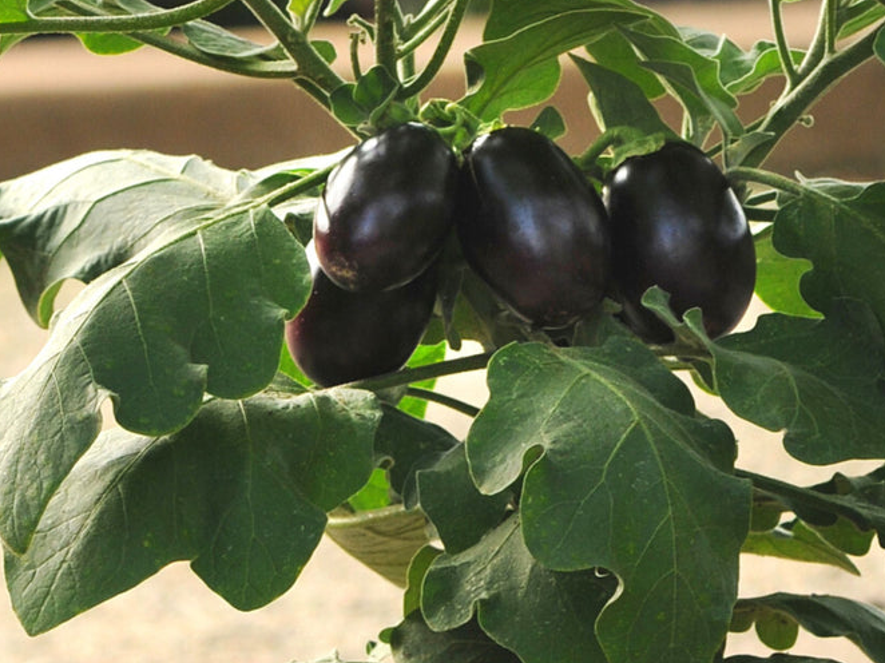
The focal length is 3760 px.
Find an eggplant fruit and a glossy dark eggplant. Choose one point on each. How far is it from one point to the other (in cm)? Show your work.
Eggplant fruit: at (532, 227), depth: about 135.9 cm
Glossy dark eggplant: at (679, 239), depth: about 137.6 cm
Difference in the image plane: about 5.4 cm
Depth difference = 137.6 - 135.9 = 1.7 cm
Straight-line distance = sqrt(difference in the image plane^2 + depth difference^2) = sqrt(5.4^2 + 1.7^2) = 5.7 cm
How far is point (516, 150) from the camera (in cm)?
137.0
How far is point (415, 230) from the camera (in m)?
1.359
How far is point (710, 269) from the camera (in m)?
1.379
